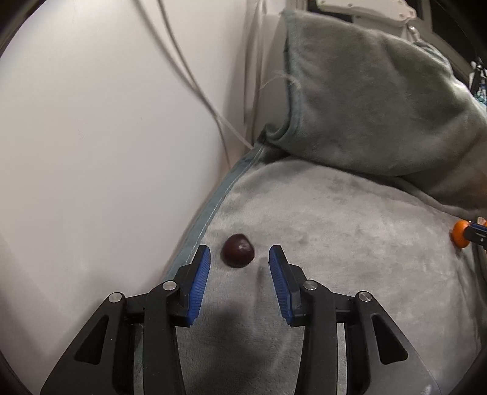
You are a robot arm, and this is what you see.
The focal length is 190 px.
Depth of the small dark red fruit @ [238, 250] from the viewer? Roughly is fine. Somewhere near 122 mm.
Any idea how wide the small dark red fruit @ [238, 250] is? Roughly is fine. Somewhere near 24 mm.
